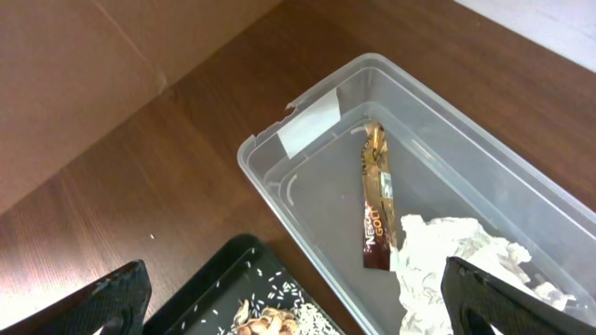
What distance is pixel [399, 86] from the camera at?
33.2 cm

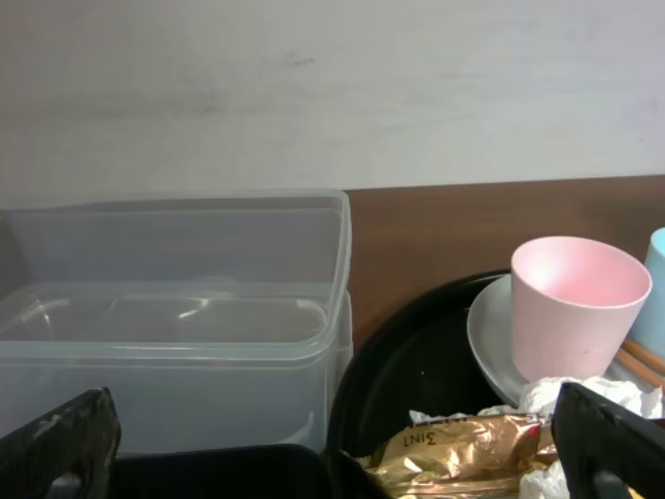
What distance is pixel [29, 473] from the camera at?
7.0 cm

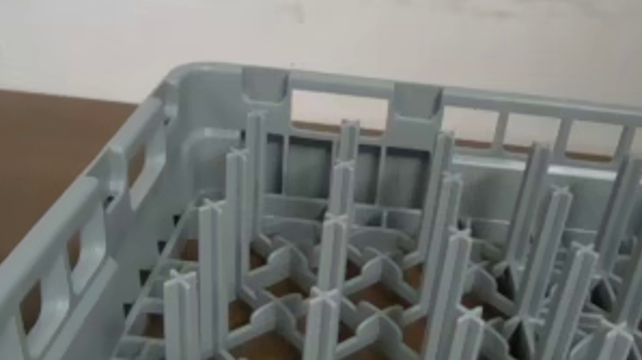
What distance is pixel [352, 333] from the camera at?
37.0 cm

